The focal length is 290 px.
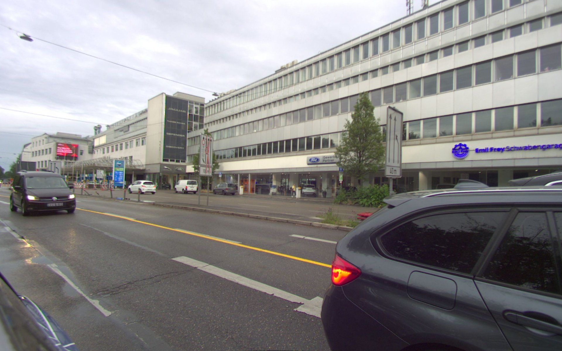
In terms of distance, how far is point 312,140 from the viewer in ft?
113

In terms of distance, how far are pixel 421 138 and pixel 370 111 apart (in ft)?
15.6

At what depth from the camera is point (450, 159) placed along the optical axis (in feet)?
74.1

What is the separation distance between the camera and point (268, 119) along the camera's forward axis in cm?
4112

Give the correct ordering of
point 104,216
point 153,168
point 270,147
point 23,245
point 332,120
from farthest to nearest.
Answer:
point 153,168 > point 270,147 > point 332,120 > point 104,216 > point 23,245

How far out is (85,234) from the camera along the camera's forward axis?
7899mm

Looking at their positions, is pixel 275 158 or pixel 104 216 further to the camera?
pixel 275 158

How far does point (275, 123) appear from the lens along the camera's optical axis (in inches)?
1582

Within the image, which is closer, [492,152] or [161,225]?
[161,225]

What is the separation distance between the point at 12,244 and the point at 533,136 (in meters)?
26.0

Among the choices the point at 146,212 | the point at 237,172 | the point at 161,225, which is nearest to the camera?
the point at 161,225

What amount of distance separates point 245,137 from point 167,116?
2363 cm

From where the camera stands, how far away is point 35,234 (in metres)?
7.87

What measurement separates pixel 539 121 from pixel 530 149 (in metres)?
6.53

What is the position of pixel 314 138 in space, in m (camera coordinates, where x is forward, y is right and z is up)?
(35.78, 4.63, 4.27)

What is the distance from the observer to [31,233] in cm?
804

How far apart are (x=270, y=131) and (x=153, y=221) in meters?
30.7

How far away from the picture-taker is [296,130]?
36.1 m

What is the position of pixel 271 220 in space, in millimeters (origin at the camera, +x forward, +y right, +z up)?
(10653, -194, -1629)

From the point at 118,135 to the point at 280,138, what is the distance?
60.5 metres

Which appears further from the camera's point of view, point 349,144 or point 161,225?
point 349,144

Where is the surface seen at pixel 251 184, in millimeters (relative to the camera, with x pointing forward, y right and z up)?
(44580, -3846, -1446)

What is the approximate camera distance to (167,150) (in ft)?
195
